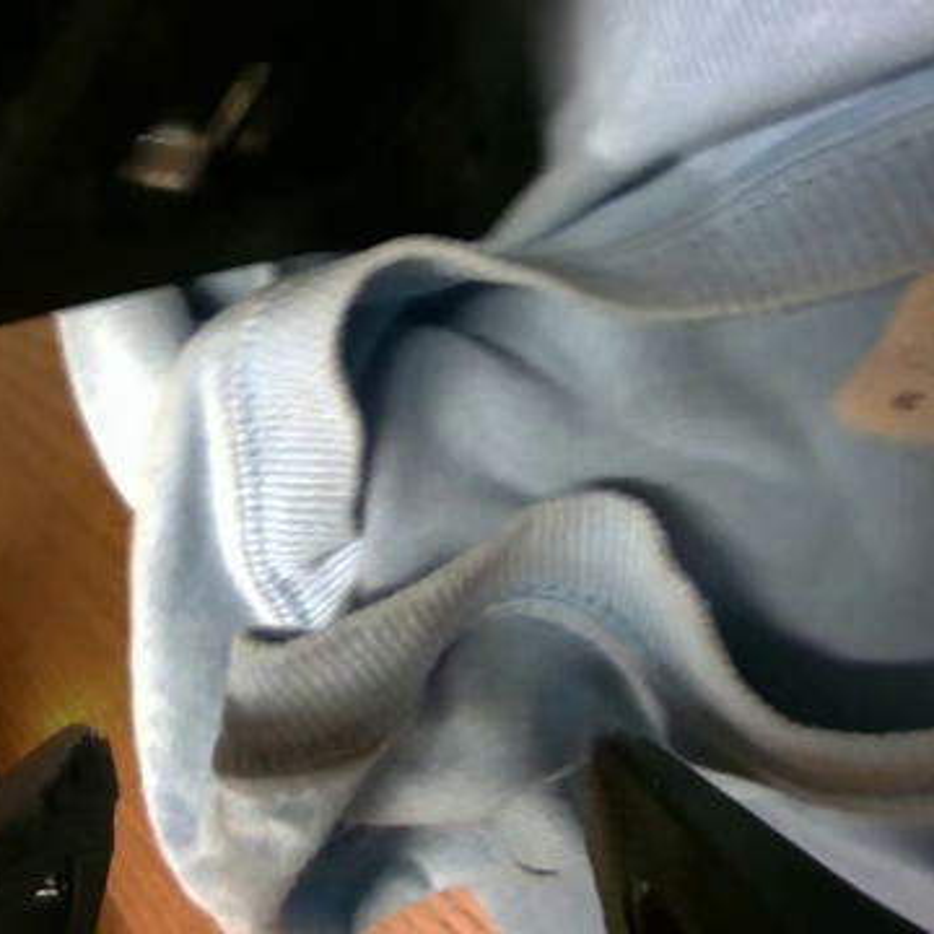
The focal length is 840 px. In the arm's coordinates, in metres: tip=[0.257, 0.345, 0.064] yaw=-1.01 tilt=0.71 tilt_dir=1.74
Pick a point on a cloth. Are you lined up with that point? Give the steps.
Cloth: at (393, 561)
Spot straight below the gripper: (464, 694)
Error right in the image ≈ -0.007 m
Error up in the image ≈ 0.019 m
Image right, in the arm's axes = (cos(yaw), sin(yaw)) = (cos(-1.01), sin(-1.01)) = (0.532, -0.847)
Image up, in the arm's axes = (-sin(yaw), cos(yaw)) = (0.847, 0.532)
Move = error right × image right + error up × image up = -0.007 × (0.532, -0.847) + 0.019 × (0.847, 0.532) = (0.012, 0.016) m
Goal = tip + move = (0.257, 0.345) + (0.012, 0.016) = (0.269, 0.361) m
Length of the move = √(0.012² + 0.016²) = 0.02000 m
Lined up (within 0.02 m)? 0.02000 ≥ 0.02, so no
